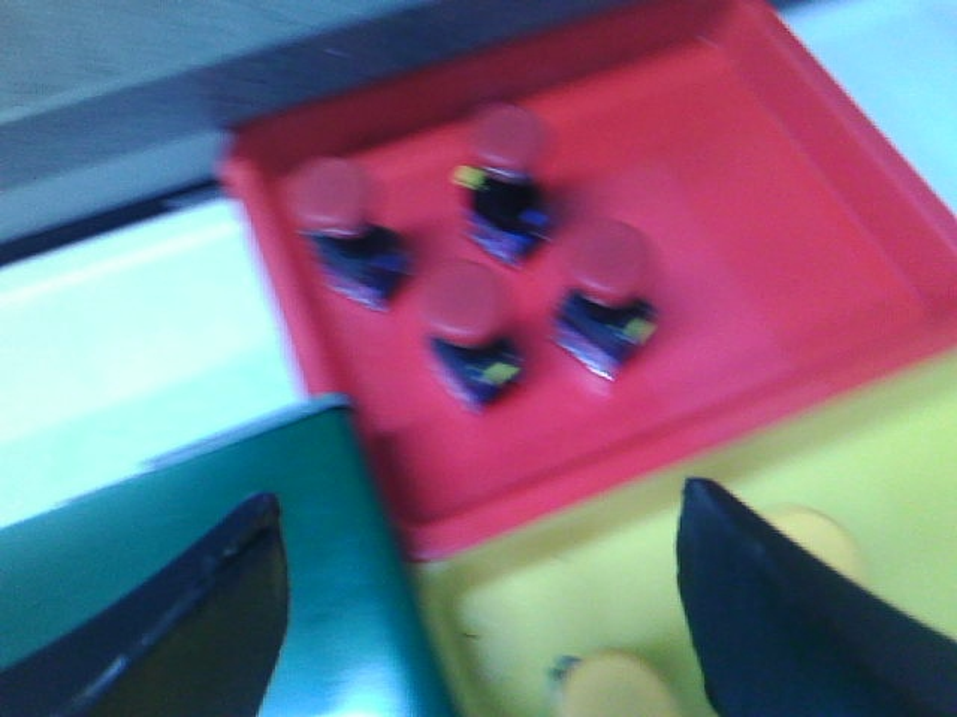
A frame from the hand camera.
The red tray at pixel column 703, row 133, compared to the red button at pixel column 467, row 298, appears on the right side in the image.
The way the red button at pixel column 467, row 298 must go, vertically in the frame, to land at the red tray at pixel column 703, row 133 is up.
